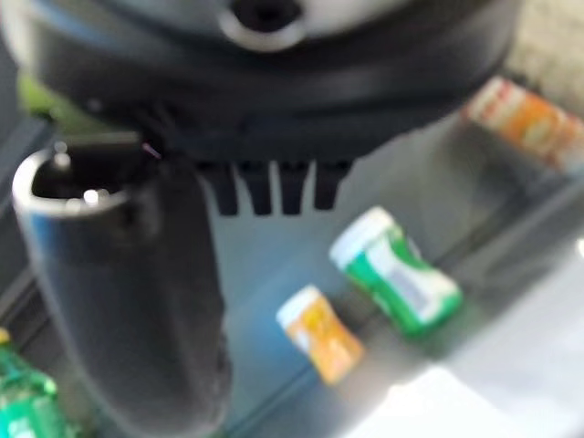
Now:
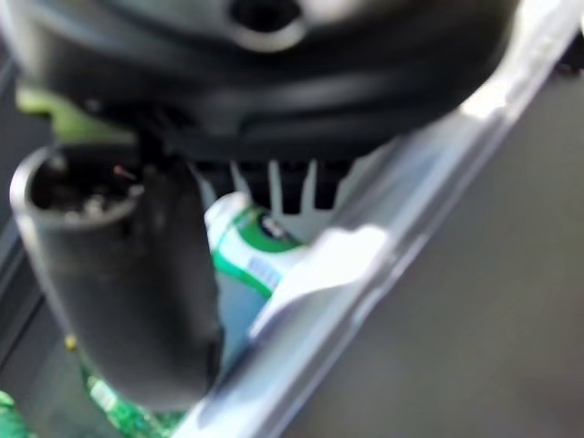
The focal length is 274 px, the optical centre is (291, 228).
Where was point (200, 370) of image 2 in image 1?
on the gripper
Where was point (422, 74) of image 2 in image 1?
on the gripper
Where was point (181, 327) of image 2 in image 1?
on the gripper
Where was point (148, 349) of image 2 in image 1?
on the gripper
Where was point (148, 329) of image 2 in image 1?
on the gripper
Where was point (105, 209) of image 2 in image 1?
on the gripper
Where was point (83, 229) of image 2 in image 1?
on the gripper
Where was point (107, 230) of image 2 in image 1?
on the gripper
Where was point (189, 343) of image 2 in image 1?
on the gripper
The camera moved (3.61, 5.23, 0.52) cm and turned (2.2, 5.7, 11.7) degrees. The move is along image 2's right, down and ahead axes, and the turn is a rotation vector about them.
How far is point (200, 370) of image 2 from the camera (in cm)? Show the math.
Match in image 1: it moves with the camera, so can't triangulate
Estimated depth ≈ 8.8 cm
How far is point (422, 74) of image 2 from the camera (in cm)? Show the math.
Match in image 1: it moves with the camera, so can't triangulate
Estimated depth ≈ 4.6 cm
